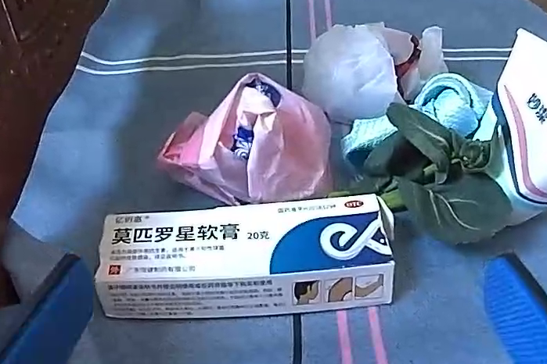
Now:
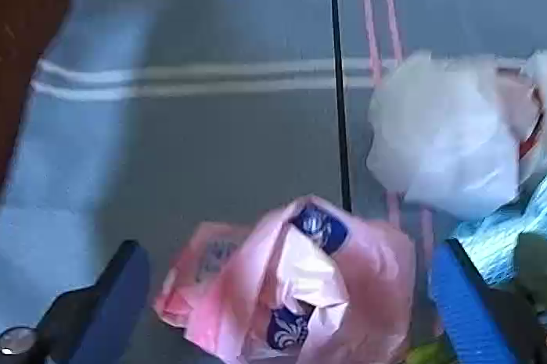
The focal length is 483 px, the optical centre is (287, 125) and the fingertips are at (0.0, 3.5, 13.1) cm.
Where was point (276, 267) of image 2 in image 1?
[235, 109]
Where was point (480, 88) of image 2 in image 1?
[369, 31]
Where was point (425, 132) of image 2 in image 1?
[335, 57]
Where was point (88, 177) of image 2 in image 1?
[111, 114]
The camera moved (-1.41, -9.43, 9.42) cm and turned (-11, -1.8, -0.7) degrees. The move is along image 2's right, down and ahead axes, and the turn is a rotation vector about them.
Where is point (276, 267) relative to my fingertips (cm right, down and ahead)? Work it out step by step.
Match in image 1: (235, 109)
Lens distortion: small
Corrected for the turn = (235, 109) rotated by (11, 1.8, 0.7) degrees = (250, 14)
Shift in y = 14 - 267 = -253 px
Pixels from centre = 14 - 125 = -111 px
Depth = (focal length * move down - pixels from centre * move ahead) / shift = (483 * (-9.43) - (-111) * 9.42) / (-253) = (-4554.69 - (-1045.62)) / (-253) = -3509.07 / (-253) = 13.9 cm
Right of the camera = (x - centre x) * depth / focal length = (276 - 287) * 13.9 / 483 = -0.3 cm
Down from the camera = (y - centre y) * depth / focal length = (267 - 125) * 13.9 / 483 = 4.1 cm
Offset = (right, down, depth) - fingertips = (-0.3, 4.1, 13.9) - (0.0, 3.5, 13.1) = (-0.3, 0.6, 0.8) cm
Would the fingertips close on that exact spot? maybe
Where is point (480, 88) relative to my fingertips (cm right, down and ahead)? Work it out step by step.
Match in image 1: (369, 31)
Lens distortion: significant, but it mostly cancels in the depth
Corrected for the turn = (369, 31) rotated by (11, 1.8, 0.7) degrees = (392, -70)
Shift in y = -70 - 88 = -158 px
Pixels from centre = -70 - 125 = -195 px
Depth = (focal length * move down - pixels from centre * move ahead) / shift = (483 * (-9.43) - (-195) * 9.42) / (-158) = (-4554.69 - (-1836.9)) / (-158) = -2717.79 / (-158) = 17.2 cm
Right of the camera: about 7.3 cm
Down from the camera: about -1.4 cm
Offset = (right, down, depth) - fingertips = (7.3, -1.4, 17.2) - (0.0, 3.5, 13.1) = (7.3, -4.9, 4.1) cm
Would the fingertips close on that exact spot? no
